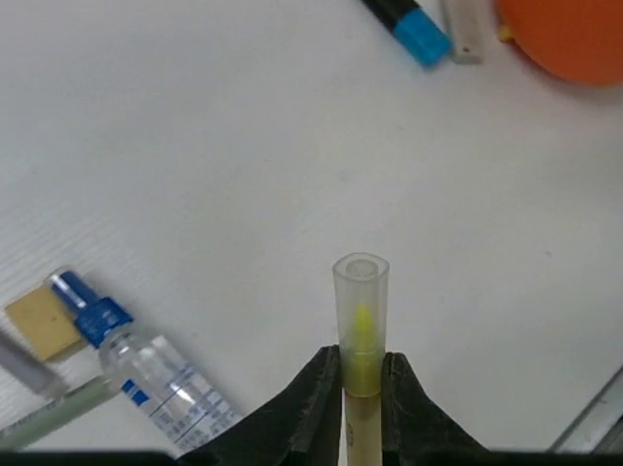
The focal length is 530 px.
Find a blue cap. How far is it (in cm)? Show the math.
Position in the image: (419, 35)
Edges: (402, 17), (441, 58)
Apparent size = sqrt((441 - 402)**2 + (58 - 17)**2) = 57 px
Actual size ~ 3.6 cm
Distance from the camera = focal length * actual size / apparent size = 530 * 3.6 / 57 = 33.5 cm
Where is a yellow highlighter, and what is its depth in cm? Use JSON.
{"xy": [360, 273], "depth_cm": 12.7}
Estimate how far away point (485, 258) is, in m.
0.34
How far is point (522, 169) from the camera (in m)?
0.36
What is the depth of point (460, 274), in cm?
33.7
